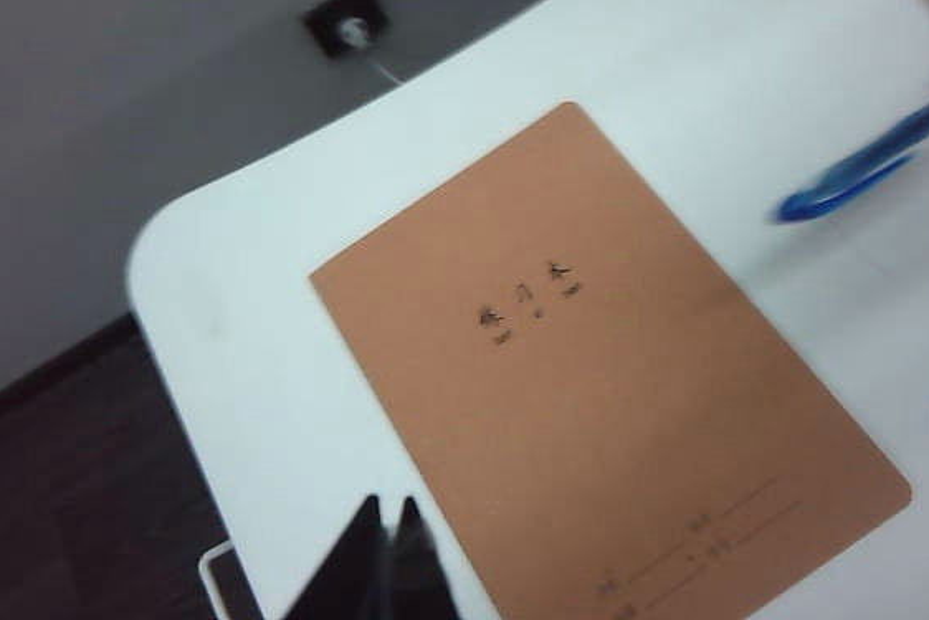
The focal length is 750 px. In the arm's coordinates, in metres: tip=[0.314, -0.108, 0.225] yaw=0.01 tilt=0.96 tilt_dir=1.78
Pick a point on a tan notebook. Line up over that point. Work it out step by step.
Tan notebook: at (632, 453)
Going straight down, the gripper lands at: (602, 561)
Gap right in the picture ≈ 0.016 m
Gap up in the picture ≈ 0.046 m
Picture right, in the arm's axes = (cos(yaw), sin(yaw)) = (cos(0.01), sin(0.01)) = (1.000, 0.010)
Picture up, in the arm's axes = (-sin(yaw), cos(yaw)) = (-0.010, 1.000)
Move = gap right × picture right + gap up × picture up = 0.016 × (1.000, 0.010) + 0.046 × (-0.010, 1.000) = (0.016, 0.046) m
Goal = tip + move = (0.314, -0.108) + (0.016, 0.046) = (0.330, -0.062) m
Distance to move = √(0.016² + 0.046²) = 0.049 m
Lined up already (within 0.02 m)? 0.049 ≥ 0.02, so no
